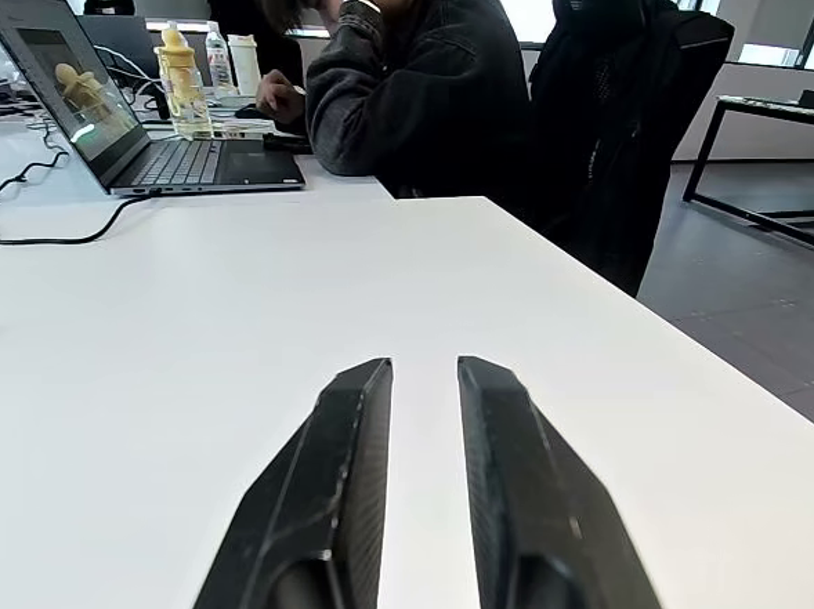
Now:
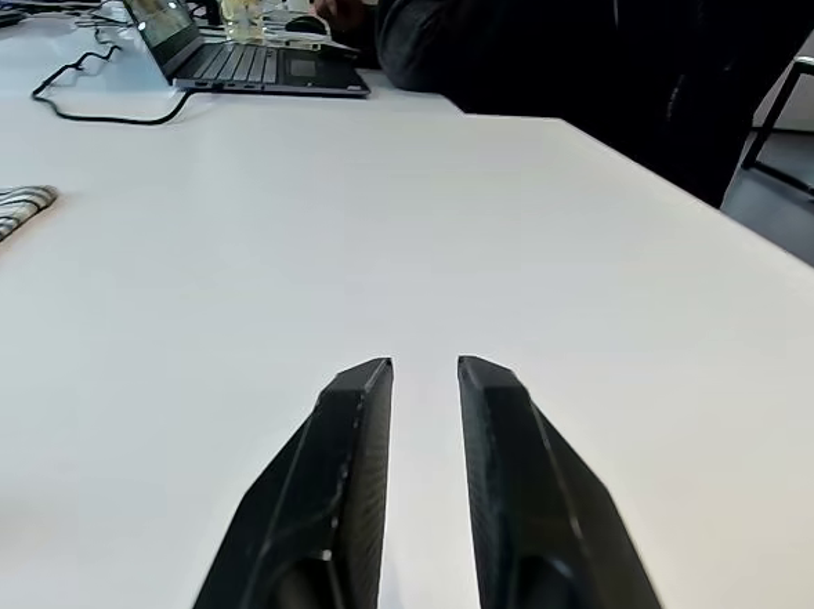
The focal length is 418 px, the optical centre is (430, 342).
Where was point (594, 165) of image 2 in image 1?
[513, 240]
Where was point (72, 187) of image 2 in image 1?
out of view
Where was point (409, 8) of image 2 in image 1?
[334, 106]
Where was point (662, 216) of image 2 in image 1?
[570, 290]
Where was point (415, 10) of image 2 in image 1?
[339, 107]
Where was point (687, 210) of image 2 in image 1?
[594, 281]
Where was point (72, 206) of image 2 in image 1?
out of view
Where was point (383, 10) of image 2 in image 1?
[311, 108]
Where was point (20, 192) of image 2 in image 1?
out of view
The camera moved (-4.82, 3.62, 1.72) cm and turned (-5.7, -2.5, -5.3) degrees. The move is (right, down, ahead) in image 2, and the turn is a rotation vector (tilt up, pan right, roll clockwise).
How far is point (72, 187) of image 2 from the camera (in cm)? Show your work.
In image 1: out of view, so can't triangulate
Depth ≈ 30.0 cm
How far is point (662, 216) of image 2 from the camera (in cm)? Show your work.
In image 1: (570, 290)
Lens distortion: small
Without the rotation = (570, 290) rotated by (5.7, 2.5, 5.3) degrees = (599, 261)
Disparity in x = 599 - 662 = -63 px
Pixels from centre = 599 - 430 = 169 px
Depth = (focal length · move right - pixels from centre · move ahead) / disparity = (418 · (-4.82) - 169 · 1.72) / (-63) = (-2014.76 - 290.68) / (-63) = -2305.44 / (-63) = 36.6 cm
